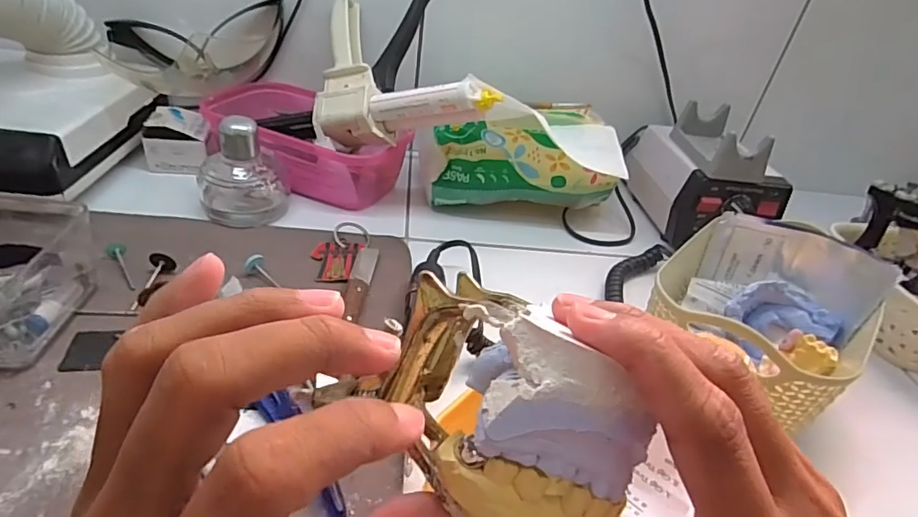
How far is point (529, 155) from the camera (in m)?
0.49
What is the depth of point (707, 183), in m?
0.48
